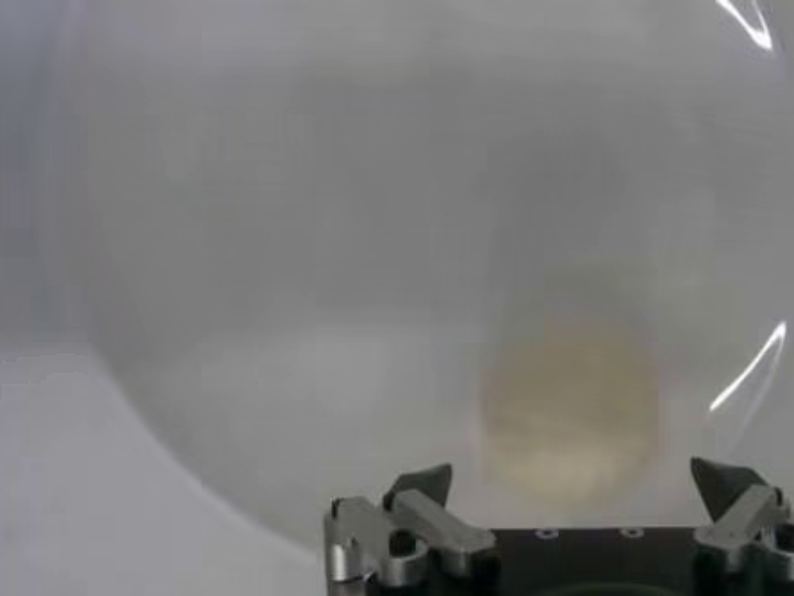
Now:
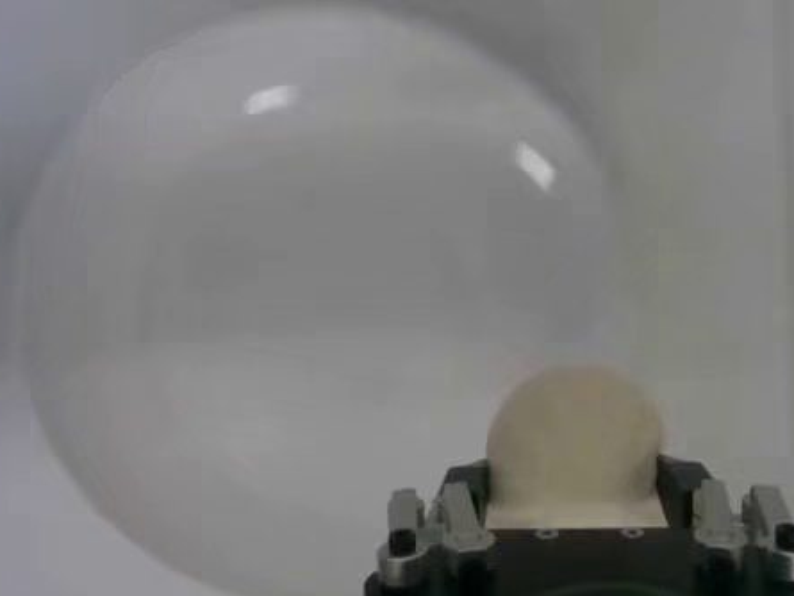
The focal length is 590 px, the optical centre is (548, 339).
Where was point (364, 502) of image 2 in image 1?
[476, 446]
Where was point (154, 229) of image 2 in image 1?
[225, 78]
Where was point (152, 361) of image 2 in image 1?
[222, 251]
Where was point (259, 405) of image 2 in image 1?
[351, 317]
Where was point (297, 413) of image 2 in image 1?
[396, 328]
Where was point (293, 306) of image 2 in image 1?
[394, 191]
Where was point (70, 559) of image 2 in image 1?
[124, 499]
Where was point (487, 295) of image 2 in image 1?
[628, 192]
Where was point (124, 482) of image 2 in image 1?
[187, 404]
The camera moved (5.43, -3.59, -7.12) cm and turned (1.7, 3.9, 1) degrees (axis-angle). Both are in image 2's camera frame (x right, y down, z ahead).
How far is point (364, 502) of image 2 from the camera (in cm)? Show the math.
Match in image 1: (476, 446)
Lens distortion: small
Without the rotation = (476, 446) rotated by (-1.7, -3.9, -1) degrees = (436, 467)
Disparity in x = 436 - 364 = 72 px
Pixels from centre = 436 - 548 = -112 px
Depth = (focal length * move right - pixels from centre * move ahead) / disparity = (590 * 5.43 - (-112) * (-7.12)) / 72 = (3203.7 - 797.44) / 72 = 2406.26 / 72 = 33.4 cm
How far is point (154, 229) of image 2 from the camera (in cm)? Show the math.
Match in image 1: (225, 78)
Lens distortion: small
Without the rotation = (225, 78) rotated by (-1.7, -3.9, -1) degrees = (171, 95)
Disparity in y = 95 - 229 = -134 px
Pixels from centre = 95 - 339 = -244 px
Depth = (focal length * move down - pixels from centre * move ahead) / disparity = (590 * (-3.59) - (-244) * (-7.12)) / (-134) = (-2118.1 - 1737.28) / (-134) = -3855.38 / (-134) = 28.8 cm
